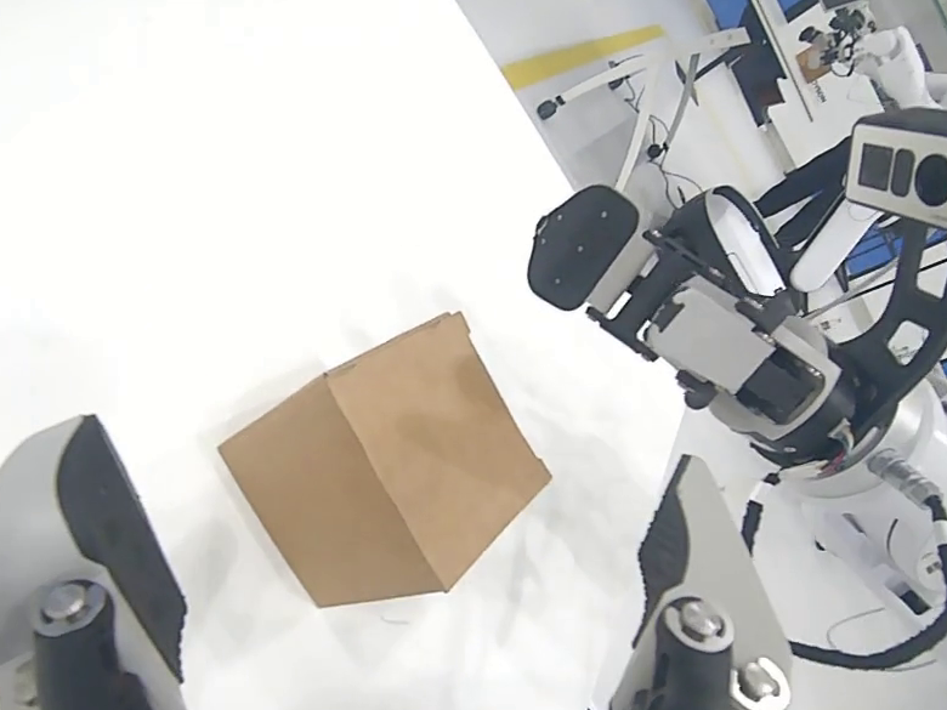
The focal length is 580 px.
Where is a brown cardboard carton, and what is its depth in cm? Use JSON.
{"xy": [383, 476], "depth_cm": 18.9}
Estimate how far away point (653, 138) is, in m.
2.670
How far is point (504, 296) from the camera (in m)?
0.419
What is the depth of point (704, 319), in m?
0.185
